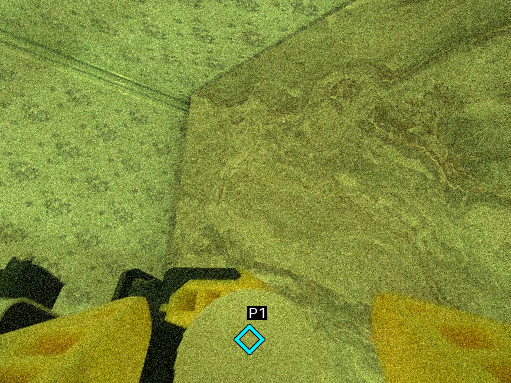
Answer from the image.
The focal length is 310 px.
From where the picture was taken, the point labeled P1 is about 3in away.
